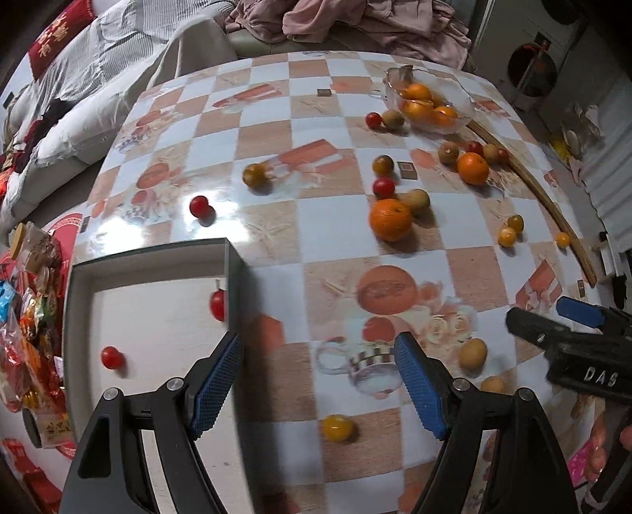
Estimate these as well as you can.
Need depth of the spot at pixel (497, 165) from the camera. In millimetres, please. Approximately 245 millimetres.
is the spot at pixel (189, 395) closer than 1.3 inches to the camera no
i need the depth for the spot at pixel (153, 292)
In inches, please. Depth: 7.5 inches.
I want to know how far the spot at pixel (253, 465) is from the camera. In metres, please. Roughly 0.140 metres.
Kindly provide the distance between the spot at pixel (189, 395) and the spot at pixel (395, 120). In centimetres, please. ~30.9 centimetres
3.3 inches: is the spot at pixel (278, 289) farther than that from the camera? yes
